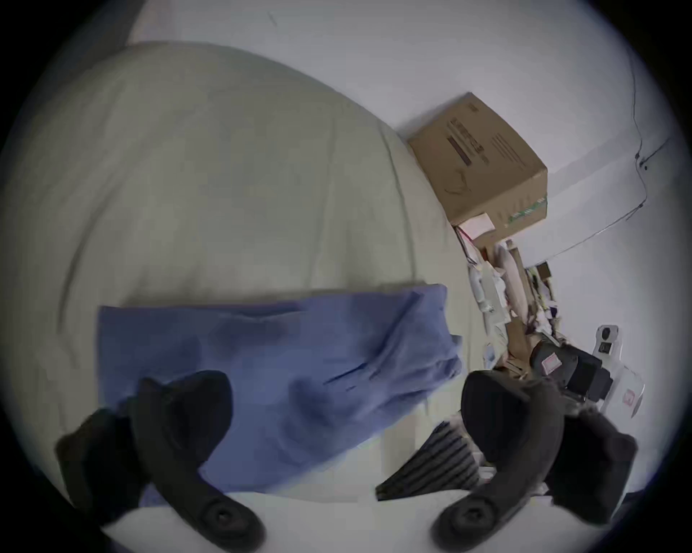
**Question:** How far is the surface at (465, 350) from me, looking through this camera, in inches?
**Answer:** approx. 17.2 in

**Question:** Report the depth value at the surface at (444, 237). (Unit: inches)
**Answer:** approx. 24.2 in

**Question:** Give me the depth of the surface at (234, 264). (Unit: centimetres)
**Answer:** approx. 17.2 cm

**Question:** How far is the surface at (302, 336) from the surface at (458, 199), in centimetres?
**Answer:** approx. 86.0 cm

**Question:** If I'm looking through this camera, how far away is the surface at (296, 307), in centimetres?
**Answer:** approx. 18.8 cm

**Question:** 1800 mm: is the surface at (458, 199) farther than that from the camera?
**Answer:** no

